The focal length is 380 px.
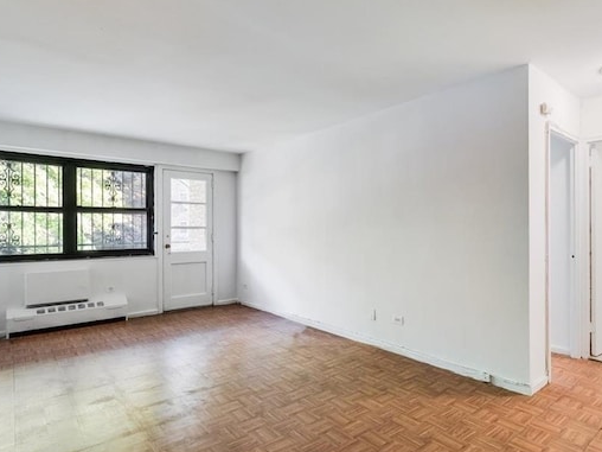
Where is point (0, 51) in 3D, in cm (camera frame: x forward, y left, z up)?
(272, 205, 120)

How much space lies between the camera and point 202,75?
10.1 ft

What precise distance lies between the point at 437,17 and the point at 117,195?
4.89 m

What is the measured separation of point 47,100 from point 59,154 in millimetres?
1475

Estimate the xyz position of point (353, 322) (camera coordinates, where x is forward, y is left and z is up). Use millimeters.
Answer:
(4255, -602, -1082)

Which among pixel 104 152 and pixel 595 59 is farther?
pixel 104 152

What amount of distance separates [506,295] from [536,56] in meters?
1.79

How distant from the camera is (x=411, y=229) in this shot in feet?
11.8

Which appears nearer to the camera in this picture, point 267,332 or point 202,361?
point 202,361

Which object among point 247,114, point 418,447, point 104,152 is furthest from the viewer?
point 104,152

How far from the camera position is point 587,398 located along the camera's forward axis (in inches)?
105

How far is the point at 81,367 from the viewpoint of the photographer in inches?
142

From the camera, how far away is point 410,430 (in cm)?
234

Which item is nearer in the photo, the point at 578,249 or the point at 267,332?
the point at 578,249

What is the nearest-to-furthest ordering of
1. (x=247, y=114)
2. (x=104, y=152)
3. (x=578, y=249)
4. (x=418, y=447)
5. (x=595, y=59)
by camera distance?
1. (x=418, y=447)
2. (x=595, y=59)
3. (x=578, y=249)
4. (x=247, y=114)
5. (x=104, y=152)

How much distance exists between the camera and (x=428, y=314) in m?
3.43

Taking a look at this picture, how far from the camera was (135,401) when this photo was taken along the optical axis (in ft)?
9.43

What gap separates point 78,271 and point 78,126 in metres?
1.82

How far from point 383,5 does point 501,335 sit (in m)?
2.51

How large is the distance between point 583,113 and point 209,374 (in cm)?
420

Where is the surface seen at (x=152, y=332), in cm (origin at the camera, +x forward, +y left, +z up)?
(475, 180, -130)

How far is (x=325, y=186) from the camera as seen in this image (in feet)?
15.3

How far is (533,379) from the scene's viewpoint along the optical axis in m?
2.78
